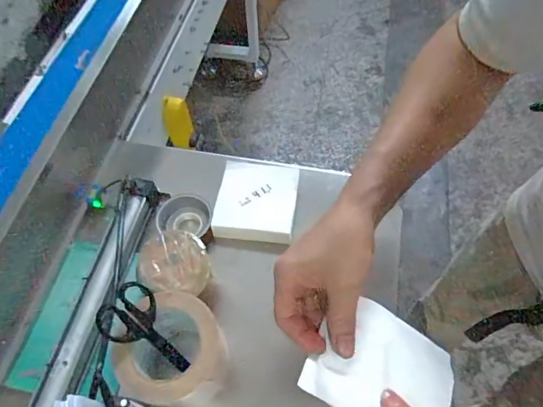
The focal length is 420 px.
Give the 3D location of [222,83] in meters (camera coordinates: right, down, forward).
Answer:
(-0.217, -0.528, 1.831)

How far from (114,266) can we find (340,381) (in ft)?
1.26

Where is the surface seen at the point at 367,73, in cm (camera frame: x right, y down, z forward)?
(45.0, -61.2, 198.0)

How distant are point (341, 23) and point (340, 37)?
94mm

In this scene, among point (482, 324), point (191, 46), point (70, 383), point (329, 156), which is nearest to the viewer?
point (70, 383)

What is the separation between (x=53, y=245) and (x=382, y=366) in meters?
0.49

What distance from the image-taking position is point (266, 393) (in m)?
0.61

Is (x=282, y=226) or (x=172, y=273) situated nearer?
(x=172, y=273)

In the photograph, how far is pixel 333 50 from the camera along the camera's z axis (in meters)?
2.04

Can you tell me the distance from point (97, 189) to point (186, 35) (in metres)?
0.45

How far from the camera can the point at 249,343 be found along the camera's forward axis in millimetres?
635

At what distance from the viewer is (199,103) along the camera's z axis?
1729mm

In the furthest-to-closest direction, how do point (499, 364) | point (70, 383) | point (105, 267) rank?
1. point (499, 364)
2. point (105, 267)
3. point (70, 383)

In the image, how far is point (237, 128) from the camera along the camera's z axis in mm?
1697

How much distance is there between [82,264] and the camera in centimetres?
61.9

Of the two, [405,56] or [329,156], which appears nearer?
[329,156]

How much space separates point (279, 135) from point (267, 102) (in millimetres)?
188

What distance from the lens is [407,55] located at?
207.2 centimetres

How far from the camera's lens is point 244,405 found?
0.59 m

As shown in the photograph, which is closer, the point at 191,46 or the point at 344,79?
the point at 191,46

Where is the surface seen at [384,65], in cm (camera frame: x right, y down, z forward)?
(52.8, -65.1, 198.3)

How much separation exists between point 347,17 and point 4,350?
2.13m

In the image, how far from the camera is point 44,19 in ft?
6.49
